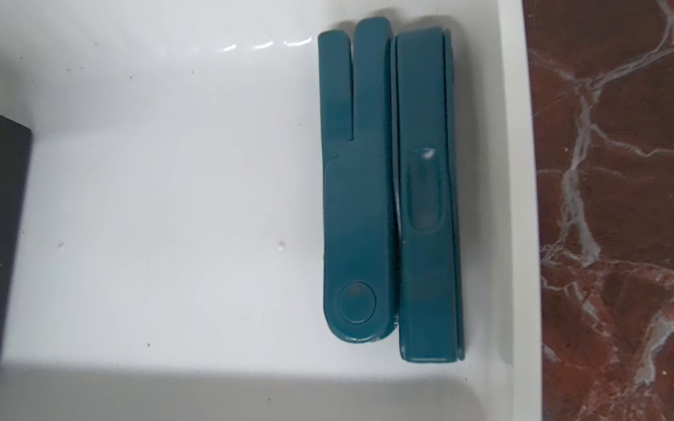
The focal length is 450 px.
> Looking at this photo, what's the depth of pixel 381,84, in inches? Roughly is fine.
8
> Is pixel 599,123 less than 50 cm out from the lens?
Yes
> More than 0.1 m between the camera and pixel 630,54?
Yes
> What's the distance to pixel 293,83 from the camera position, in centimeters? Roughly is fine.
25
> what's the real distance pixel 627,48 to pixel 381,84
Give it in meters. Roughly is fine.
0.12
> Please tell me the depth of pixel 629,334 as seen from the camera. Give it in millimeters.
184
